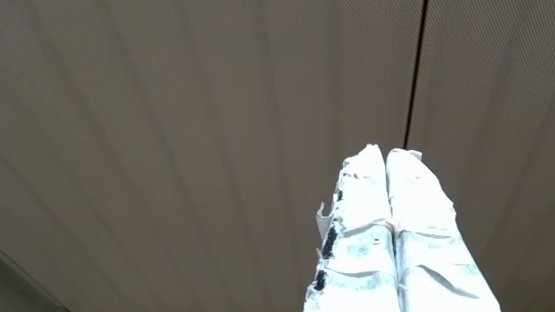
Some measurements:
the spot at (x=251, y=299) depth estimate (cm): 66.1
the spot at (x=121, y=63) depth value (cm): 36.2
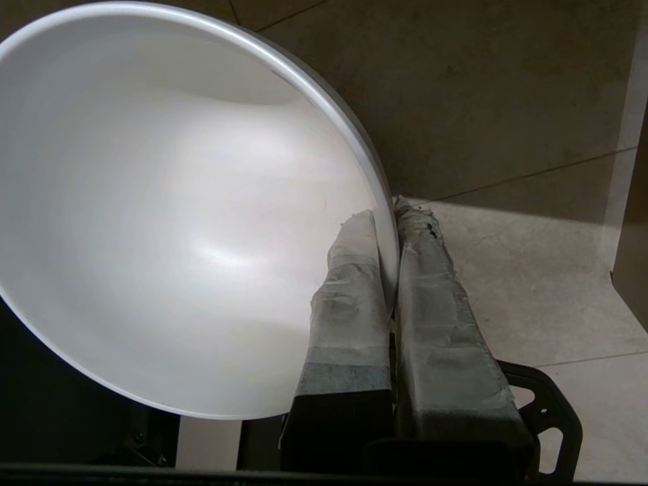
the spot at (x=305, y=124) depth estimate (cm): 13.6
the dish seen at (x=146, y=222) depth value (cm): 15.8
